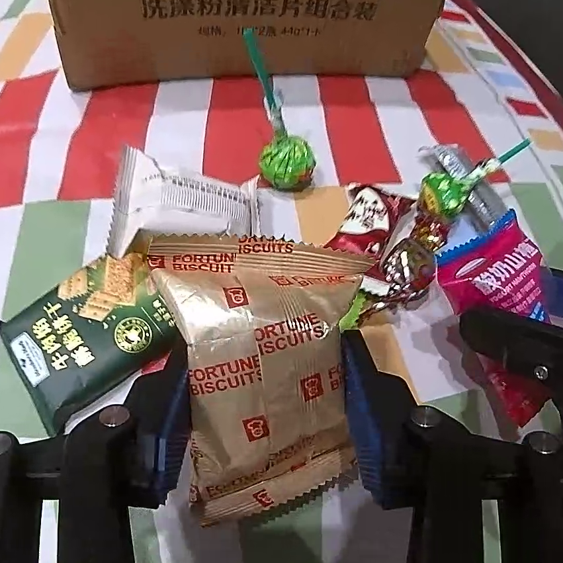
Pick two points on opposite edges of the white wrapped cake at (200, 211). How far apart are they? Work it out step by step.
Actual span ~ 5.6 cm
Edges: (113, 200), (256, 219)
Span in pixels = sqrt((256 - 113)**2 + (219 - 200)**2) = 144 px
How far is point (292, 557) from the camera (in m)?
0.109
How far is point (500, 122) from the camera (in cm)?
25.1
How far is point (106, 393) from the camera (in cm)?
13.4
